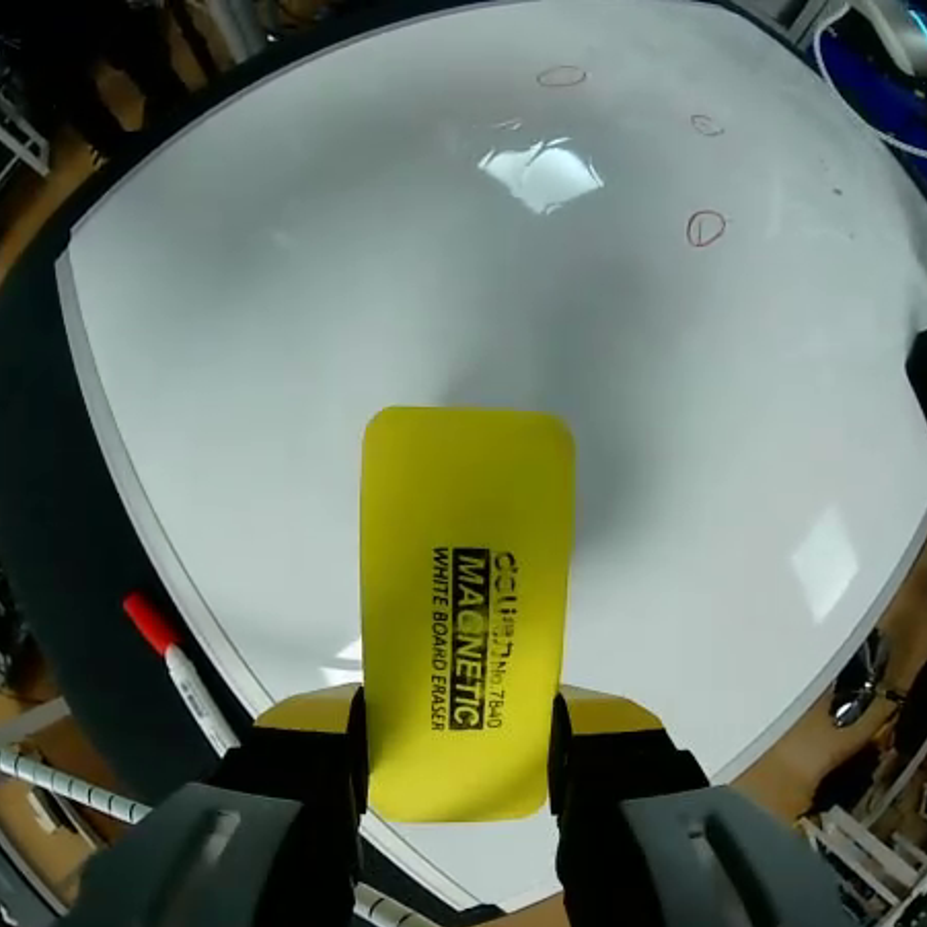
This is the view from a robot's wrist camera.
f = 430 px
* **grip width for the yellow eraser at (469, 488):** 4.3 centimetres
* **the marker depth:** 18.1 centimetres
